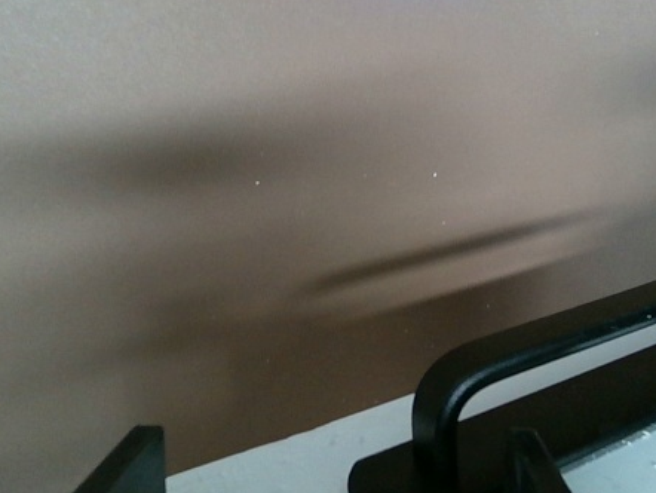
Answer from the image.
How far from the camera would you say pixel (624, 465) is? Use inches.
6.1 in.

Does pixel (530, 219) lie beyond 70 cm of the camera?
No.

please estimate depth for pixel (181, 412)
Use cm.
28.9 cm.

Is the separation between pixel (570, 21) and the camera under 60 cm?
Yes.

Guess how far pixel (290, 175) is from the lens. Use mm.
272 mm.

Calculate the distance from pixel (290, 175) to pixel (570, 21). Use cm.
17.8 cm.

